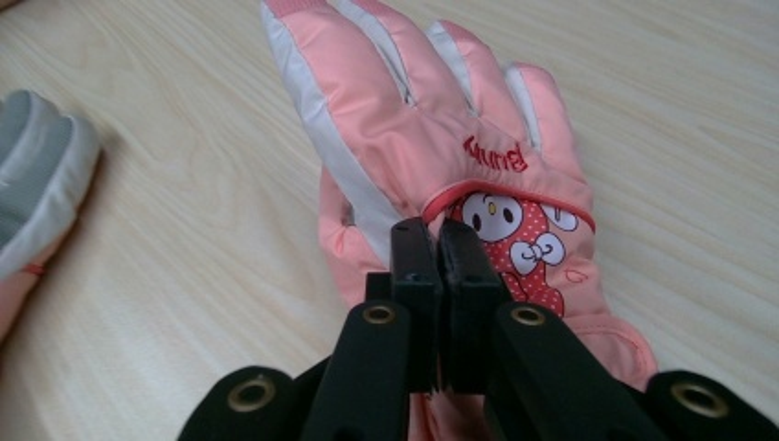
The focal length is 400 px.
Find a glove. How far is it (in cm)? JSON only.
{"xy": [440, 129], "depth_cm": 12.4}
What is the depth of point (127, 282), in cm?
19.3
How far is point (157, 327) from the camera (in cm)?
18.1
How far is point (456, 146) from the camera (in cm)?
12.4
